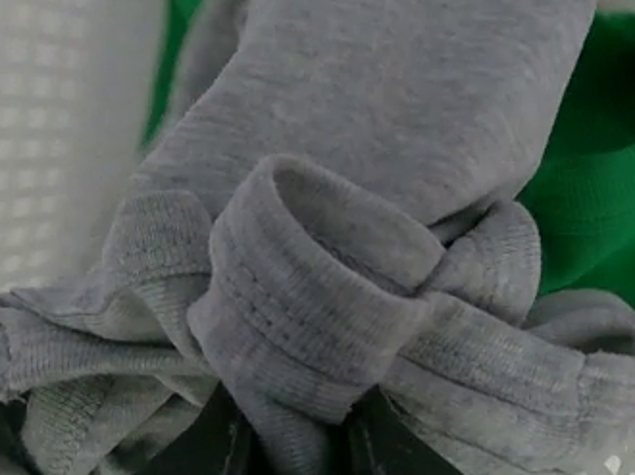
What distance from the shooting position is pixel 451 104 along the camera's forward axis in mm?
144

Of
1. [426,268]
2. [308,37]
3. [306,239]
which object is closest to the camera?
[306,239]

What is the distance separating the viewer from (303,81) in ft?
0.480

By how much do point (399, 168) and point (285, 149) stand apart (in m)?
0.021

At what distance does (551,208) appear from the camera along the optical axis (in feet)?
0.725

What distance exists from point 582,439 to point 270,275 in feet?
0.231

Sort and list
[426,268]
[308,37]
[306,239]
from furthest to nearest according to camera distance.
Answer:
1. [308,37]
2. [426,268]
3. [306,239]

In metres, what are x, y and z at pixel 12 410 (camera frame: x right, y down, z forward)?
(-0.057, 0.033, 0.139)

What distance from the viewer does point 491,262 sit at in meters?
0.137

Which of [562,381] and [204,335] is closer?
[204,335]

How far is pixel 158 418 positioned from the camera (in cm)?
13.9

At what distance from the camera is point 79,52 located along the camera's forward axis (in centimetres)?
26.2

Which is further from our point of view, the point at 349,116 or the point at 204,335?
the point at 349,116

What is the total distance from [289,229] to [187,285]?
2.4 centimetres

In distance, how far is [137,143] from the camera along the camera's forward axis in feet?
1.018

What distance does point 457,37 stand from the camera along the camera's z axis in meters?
0.152

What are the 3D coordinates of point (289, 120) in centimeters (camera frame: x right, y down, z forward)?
(-0.5, -2.2, 14.2)

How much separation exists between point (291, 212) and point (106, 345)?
4.3cm

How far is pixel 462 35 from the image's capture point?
0.499ft

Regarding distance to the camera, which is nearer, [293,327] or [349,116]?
[293,327]

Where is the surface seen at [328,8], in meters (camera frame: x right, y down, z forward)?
(0.002, -0.046, 0.154)

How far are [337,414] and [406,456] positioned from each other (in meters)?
0.019
